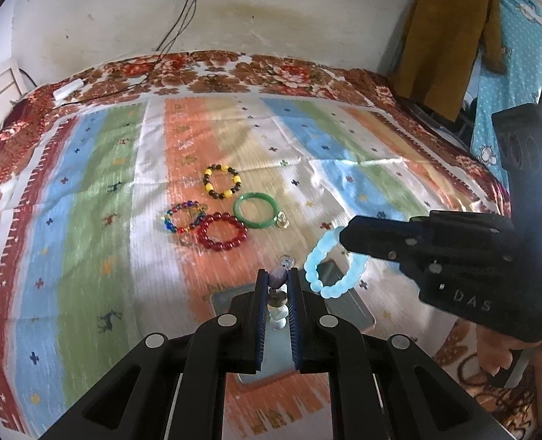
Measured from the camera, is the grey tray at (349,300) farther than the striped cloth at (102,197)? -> No.
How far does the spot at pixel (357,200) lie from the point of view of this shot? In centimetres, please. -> 44.9 centimetres.
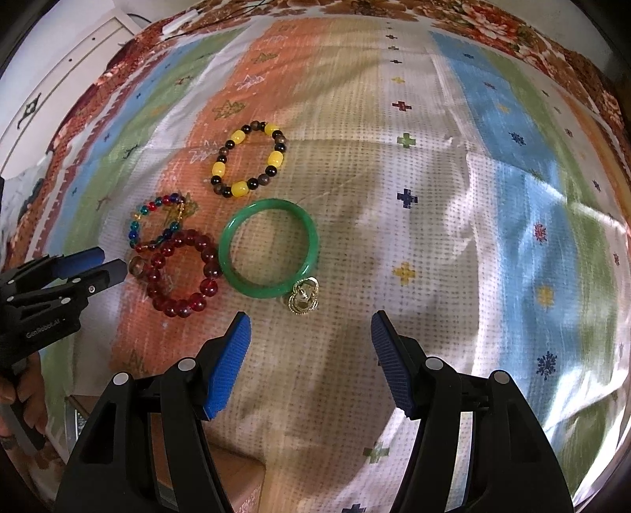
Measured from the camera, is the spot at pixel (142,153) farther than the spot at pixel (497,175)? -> Yes.
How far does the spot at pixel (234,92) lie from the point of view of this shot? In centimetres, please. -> 24.2 centimetres.
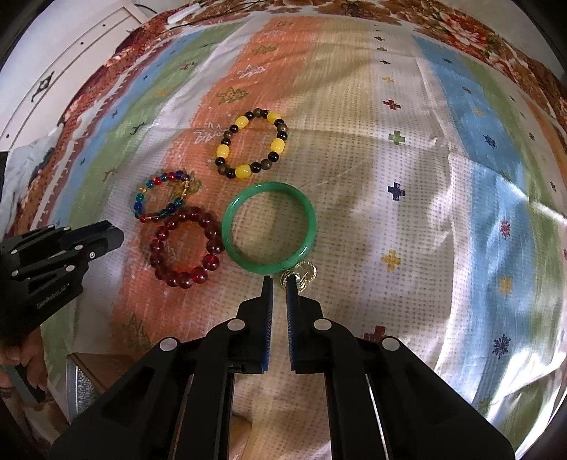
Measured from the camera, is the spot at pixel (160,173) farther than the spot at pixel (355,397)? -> Yes.
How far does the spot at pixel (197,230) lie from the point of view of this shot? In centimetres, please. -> 17.4 centimetres.
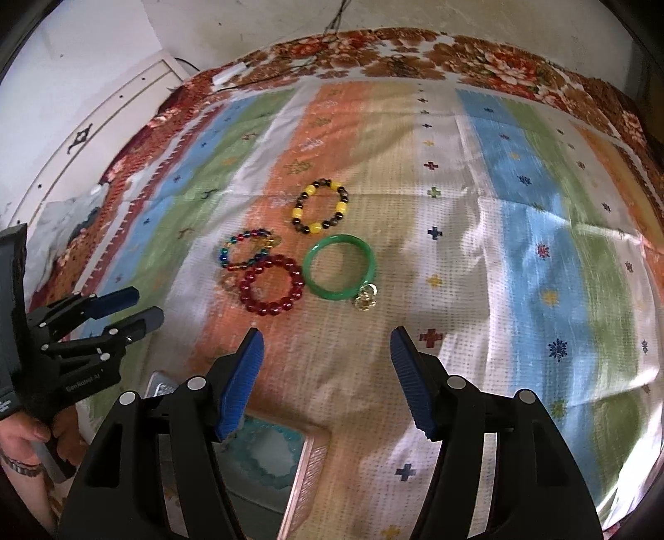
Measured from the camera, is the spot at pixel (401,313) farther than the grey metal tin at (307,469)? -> Yes.
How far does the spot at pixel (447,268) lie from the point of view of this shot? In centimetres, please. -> 23.2 centimetres.
